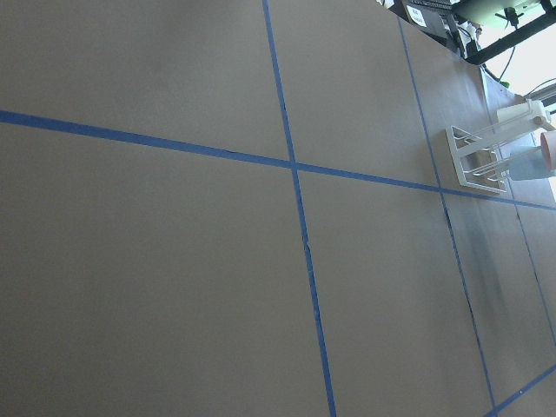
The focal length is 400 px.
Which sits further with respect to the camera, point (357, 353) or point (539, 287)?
point (539, 287)

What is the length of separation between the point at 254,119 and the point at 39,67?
0.23 metres

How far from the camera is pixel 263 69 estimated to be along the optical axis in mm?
530

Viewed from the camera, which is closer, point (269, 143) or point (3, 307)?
point (3, 307)

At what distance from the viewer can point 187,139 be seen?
0.42 metres

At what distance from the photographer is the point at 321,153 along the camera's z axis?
1.846ft

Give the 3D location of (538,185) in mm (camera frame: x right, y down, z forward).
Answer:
(796, -78, 1235)

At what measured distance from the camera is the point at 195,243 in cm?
39.2

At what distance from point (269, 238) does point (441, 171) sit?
0.49m

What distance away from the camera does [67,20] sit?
36.7 cm

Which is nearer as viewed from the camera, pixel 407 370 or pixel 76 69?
pixel 76 69

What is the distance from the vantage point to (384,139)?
68.9cm

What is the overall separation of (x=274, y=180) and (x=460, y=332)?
43.9 centimetres

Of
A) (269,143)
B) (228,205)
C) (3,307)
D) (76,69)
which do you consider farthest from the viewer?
(269,143)

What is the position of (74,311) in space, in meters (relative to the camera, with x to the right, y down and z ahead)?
(-0.155, 0.076, 0.306)

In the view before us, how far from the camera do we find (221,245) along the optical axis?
411 mm

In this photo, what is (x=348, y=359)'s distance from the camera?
19.13 inches

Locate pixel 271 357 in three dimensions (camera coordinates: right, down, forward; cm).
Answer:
(-0.7, 15.0, 41.2)

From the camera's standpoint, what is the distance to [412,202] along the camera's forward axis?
0.69m

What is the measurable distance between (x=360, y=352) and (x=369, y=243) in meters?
0.15

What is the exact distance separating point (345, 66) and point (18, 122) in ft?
1.65

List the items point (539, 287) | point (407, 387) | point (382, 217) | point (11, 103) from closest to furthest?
point (11, 103)
point (407, 387)
point (382, 217)
point (539, 287)

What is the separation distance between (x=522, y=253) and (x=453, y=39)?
704mm
